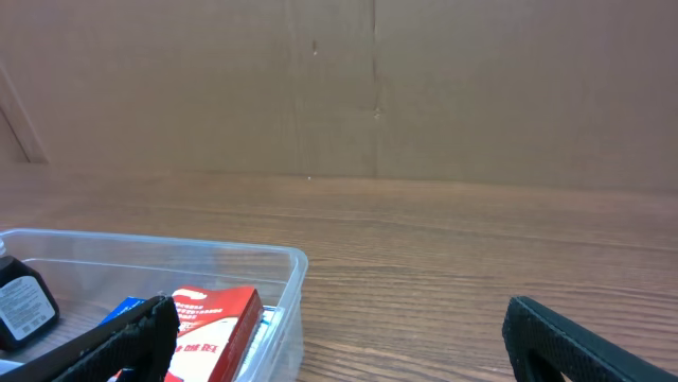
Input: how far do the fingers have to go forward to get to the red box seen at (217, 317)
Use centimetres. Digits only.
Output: 11.6
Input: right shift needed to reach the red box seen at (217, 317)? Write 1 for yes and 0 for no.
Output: 0
